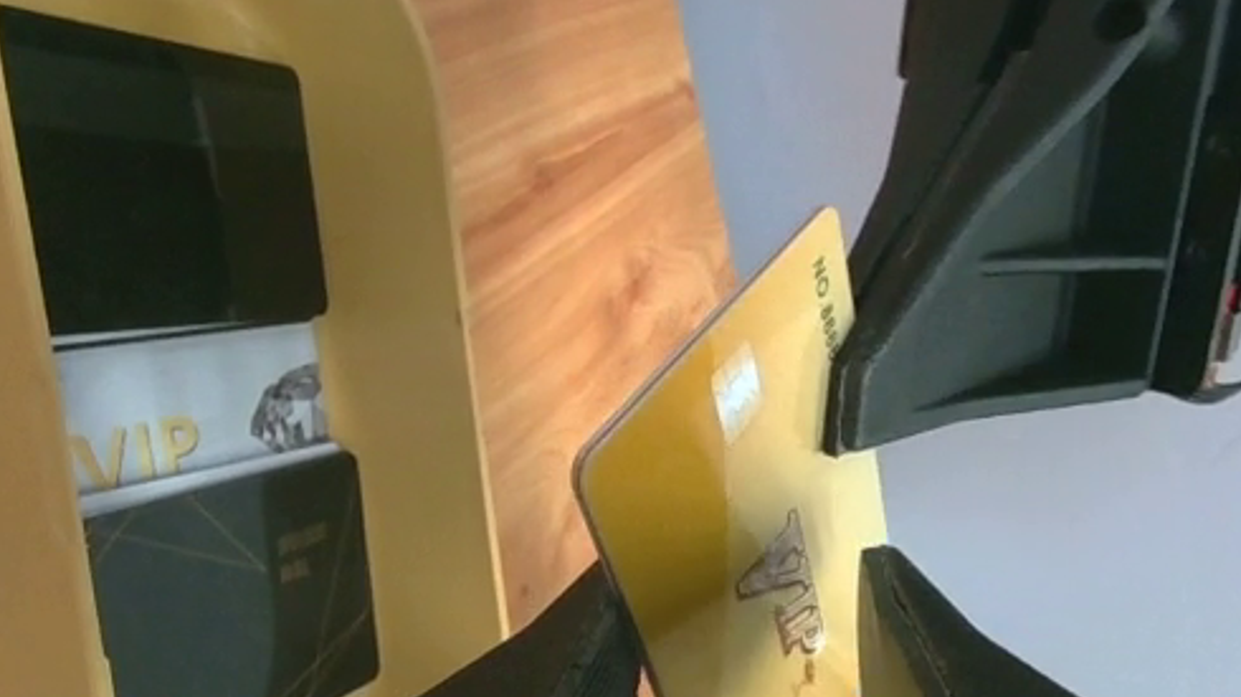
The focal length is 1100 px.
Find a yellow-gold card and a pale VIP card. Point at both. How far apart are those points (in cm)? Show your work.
Yellow-gold card: pixel (733, 518), depth ≈ 13.4 cm
Pale VIP card: pixel (188, 404), depth ≈ 21.0 cm
Difference across the image ≈ 10.8 cm
Depth difference = 21.0 − 13.4 = 7.6 cm
Distance = √(difference across the image² + depth difference²) = √(10.8² + 7.6²) = 13.2 cm
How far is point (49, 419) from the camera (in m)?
0.148
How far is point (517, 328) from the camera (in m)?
0.336
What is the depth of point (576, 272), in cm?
37.2
